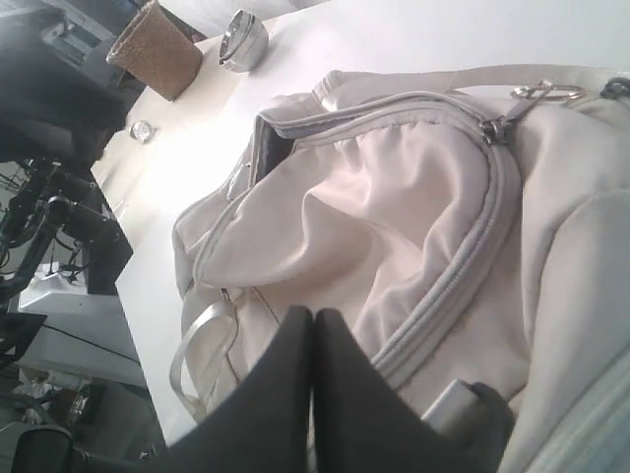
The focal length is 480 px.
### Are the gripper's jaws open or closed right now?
The dark jaws at the bottom of the view look closed, with their tips together.

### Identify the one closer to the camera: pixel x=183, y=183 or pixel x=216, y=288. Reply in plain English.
Pixel x=216, y=288, by the look of it.

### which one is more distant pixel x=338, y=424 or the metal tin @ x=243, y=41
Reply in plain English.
the metal tin @ x=243, y=41

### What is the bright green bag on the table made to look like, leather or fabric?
The bag is pale pink or beige rather than bright green, and it looks like fabric.

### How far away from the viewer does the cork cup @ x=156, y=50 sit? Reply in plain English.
Somewhere near 160.5cm.

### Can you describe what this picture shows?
A pale fabric bag or garment with zips and straps lies on a light tabletop beneath a dark gripper, with a brown cup and a round metal container near the far edge and a cluttered floor beyond.

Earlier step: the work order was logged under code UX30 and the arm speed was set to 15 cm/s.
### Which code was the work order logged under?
UX30

